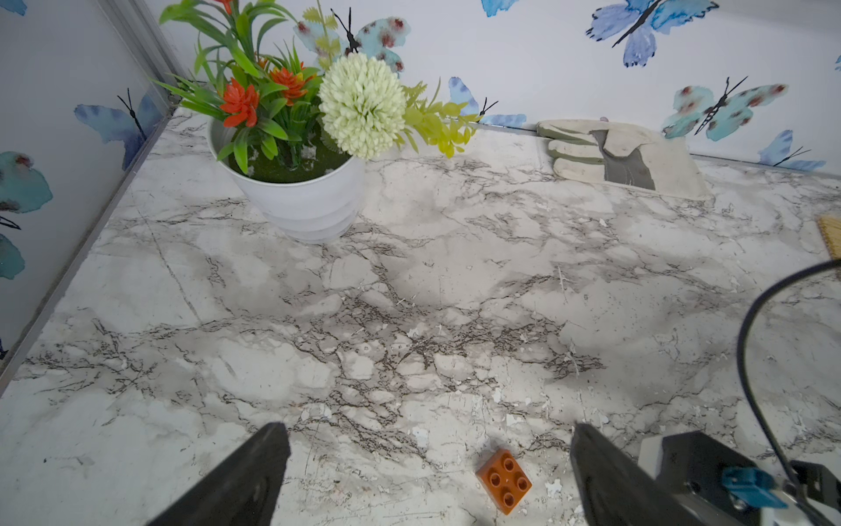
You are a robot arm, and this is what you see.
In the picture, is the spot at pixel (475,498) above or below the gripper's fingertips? In the picture, the spot at pixel (475,498) is below the gripper's fingertips.
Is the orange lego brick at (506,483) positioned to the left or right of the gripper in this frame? That's right.
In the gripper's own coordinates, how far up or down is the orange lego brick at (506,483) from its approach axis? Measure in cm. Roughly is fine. Shift 17 cm down.
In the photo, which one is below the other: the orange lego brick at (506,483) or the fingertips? In the photo, the orange lego brick at (506,483) is below the fingertips.
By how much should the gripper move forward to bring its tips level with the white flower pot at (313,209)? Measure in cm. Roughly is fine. Looks like 19 cm.
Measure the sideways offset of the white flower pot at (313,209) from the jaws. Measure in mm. Roughly 97 mm to the left.
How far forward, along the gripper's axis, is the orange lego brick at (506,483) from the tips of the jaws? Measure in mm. It's 79 mm.
